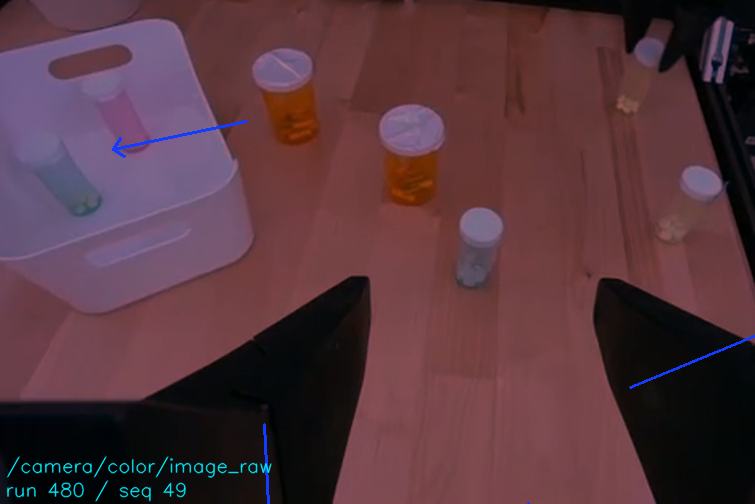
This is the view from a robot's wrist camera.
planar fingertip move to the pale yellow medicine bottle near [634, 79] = right 16.9 cm; up 1.4 cm
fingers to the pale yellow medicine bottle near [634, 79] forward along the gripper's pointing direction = 38.7 cm
